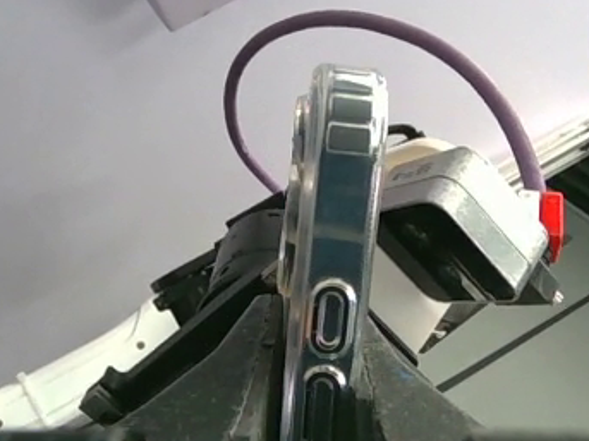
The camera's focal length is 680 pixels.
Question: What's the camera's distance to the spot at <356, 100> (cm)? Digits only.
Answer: 9.8

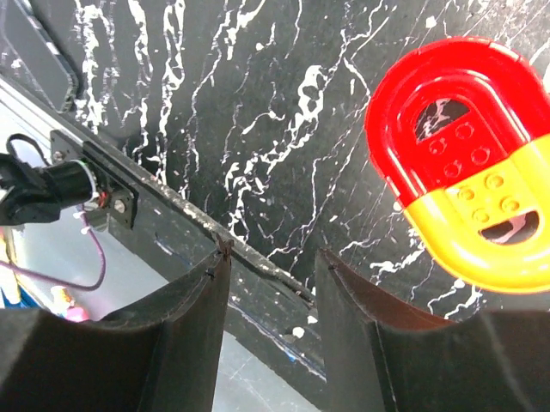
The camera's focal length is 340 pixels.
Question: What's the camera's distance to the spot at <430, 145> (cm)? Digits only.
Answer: 19.8

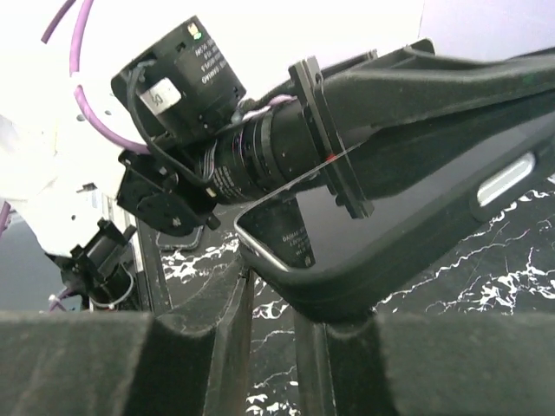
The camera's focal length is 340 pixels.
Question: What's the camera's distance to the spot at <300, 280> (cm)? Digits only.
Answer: 7.4

